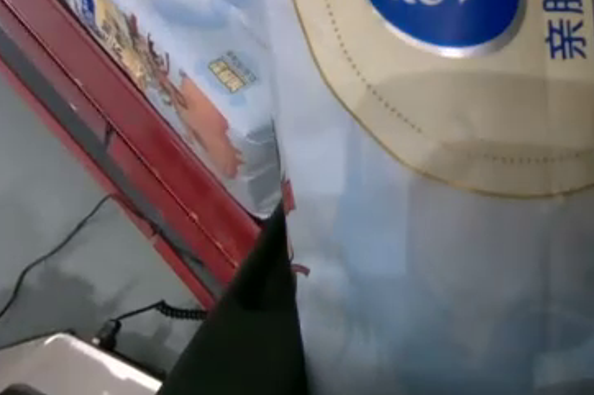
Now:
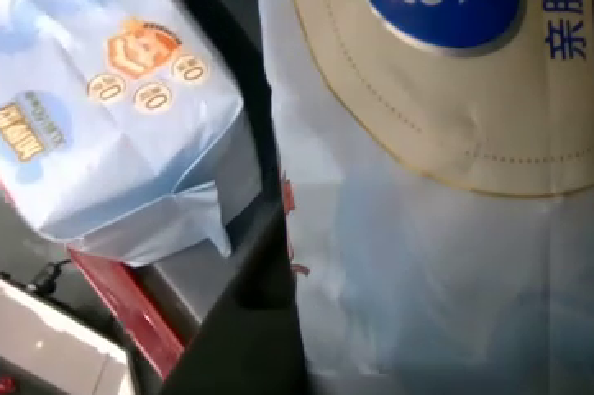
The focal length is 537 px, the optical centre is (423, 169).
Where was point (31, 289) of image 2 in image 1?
[96, 342]
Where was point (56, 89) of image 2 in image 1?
[246, 50]
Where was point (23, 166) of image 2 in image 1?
[233, 97]
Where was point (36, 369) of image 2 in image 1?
out of view
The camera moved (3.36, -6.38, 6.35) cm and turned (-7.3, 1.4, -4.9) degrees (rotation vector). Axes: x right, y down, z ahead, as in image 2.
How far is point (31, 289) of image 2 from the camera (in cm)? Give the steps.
Same point in image 1: (96, 342)
Lens distortion: small
With the camera's turn undone = (96, 342) rotated by (7.3, -1.4, 4.9) degrees = (77, 243)
Disparity in x = 77 - 31 = 46 px
Pixels from centre = 77 - 423 = -346 px
Depth = (focal length · move right - pixels from centre · move ahead) / disparity = (537 · 3.36 - (-346) · 6.35) / 46 = (1804.32 - (-2197.1)) / 46 = 4001.42 / 46 = 87.0 cm
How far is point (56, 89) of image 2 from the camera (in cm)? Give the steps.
Same point in image 1: (246, 50)
Lens distortion: small
With the camera's turn undone = (246, 50) rotated by (7.3, -1.4, 4.9) degrees = (238, -42)
Disparity in x = 238 - 56 = 182 px
Pixels from centre = 238 - 423 = -185 px
Depth = (focal length · move right - pixels from centre · move ahead) / disparity = (537 · 3.36 - (-185) · 6.35) / 182 = (1804.32 - (-1174.75)) / 182 = 2979.07 / 182 = 16.4 cm
